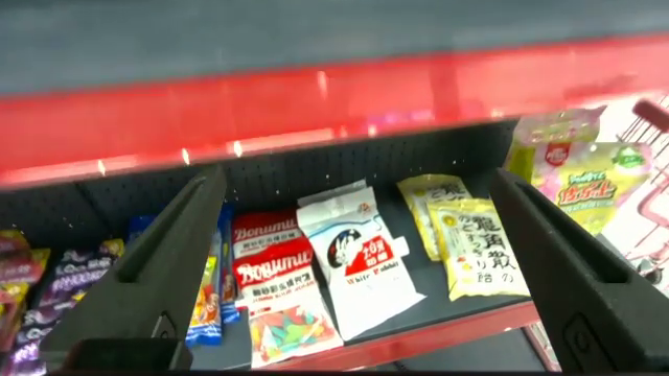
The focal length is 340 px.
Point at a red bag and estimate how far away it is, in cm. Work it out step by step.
Pixel: (277, 282)
Opposite edges: (269, 246), (297, 356)
Apparent size = √((297 − 269)² + (356 − 246)²) = 114 px
Physical size ≈ 16.8 cm
Distance = focal length × physical size ÷ apparent size = 340 × 16.8 ÷ 114 = 50.1 cm
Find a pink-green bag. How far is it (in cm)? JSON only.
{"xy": [585, 172], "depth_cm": 50.8}
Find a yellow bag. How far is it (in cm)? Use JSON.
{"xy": [471, 239], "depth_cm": 58.6}
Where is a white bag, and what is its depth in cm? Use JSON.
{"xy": [350, 255], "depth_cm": 54.3}
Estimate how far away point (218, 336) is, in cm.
47.5
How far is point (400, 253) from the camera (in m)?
0.574
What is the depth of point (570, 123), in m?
0.564
